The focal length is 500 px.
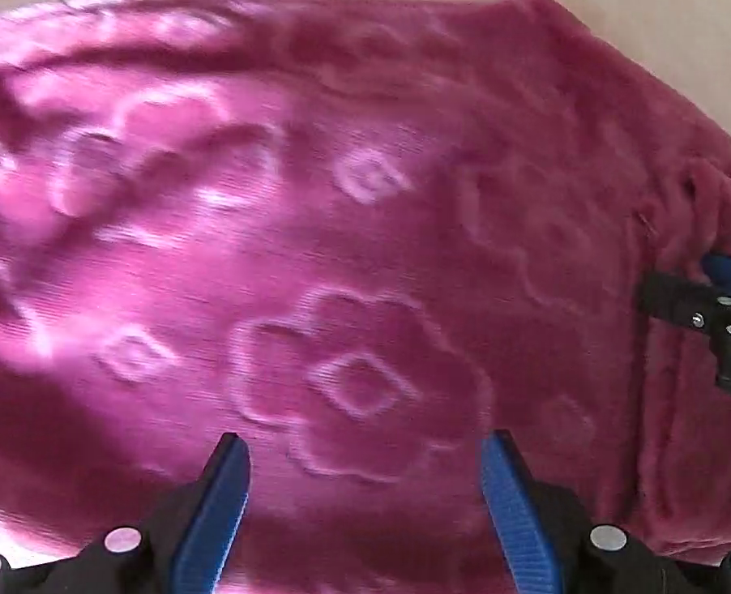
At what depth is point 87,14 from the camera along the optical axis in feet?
0.644

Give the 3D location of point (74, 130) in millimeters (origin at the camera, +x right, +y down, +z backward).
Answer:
(-135, -78, -197)

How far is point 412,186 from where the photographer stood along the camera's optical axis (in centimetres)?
21.7

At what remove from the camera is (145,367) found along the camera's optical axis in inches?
7.55

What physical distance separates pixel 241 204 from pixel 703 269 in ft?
0.798

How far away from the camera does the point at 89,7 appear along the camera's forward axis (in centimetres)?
19.7

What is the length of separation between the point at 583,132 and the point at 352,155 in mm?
138

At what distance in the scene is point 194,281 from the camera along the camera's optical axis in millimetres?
196

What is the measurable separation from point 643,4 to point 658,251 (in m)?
0.223

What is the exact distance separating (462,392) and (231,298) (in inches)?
4.10

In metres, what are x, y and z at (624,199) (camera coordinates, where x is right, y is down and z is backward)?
(0.142, -0.055, -0.247)

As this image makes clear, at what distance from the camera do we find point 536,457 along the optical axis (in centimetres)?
21.3

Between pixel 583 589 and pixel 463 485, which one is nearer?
pixel 583 589

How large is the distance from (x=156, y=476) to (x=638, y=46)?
0.395m

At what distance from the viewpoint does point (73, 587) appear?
0.191 ft

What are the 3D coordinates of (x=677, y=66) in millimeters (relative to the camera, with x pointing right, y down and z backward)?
(234, -176, -297)

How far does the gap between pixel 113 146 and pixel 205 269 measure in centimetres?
7.5

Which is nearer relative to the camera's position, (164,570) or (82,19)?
(164,570)

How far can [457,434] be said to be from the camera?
20.6cm

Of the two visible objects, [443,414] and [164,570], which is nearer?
[164,570]

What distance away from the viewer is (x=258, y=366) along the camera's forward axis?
19.6cm
